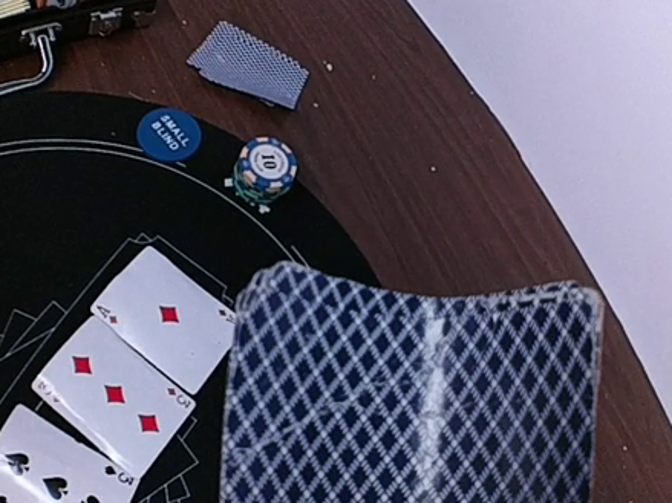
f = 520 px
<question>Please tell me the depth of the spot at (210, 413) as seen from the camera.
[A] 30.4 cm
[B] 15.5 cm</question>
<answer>A</answer>
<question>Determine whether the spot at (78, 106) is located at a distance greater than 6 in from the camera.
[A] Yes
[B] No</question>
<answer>A</answer>
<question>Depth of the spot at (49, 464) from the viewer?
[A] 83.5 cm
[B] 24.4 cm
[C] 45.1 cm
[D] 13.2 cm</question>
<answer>B</answer>
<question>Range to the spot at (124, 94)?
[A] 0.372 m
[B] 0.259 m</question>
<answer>A</answer>
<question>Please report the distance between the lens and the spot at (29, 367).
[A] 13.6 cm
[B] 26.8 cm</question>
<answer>B</answer>
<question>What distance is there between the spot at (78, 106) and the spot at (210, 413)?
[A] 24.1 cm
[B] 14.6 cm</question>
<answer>A</answer>
